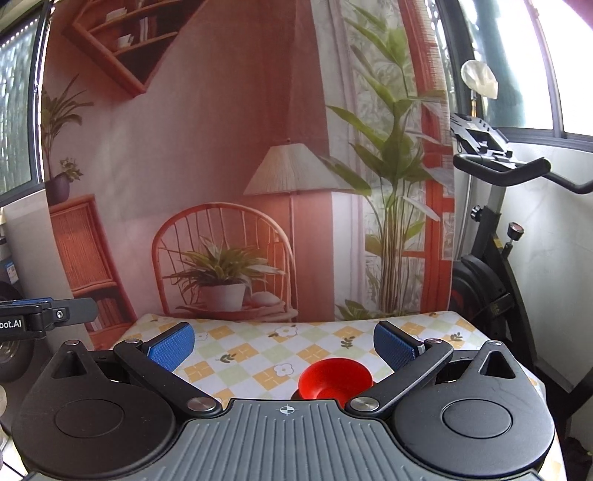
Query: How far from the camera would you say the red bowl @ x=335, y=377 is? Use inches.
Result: ~17.5 in
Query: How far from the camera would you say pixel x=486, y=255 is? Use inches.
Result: ~28.2 in
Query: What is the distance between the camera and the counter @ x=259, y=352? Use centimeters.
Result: ~60.8 cm
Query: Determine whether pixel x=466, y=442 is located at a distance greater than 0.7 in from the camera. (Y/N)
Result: Y
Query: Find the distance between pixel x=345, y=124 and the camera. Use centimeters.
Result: ~63.9 cm
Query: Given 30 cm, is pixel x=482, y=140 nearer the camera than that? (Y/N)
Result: N
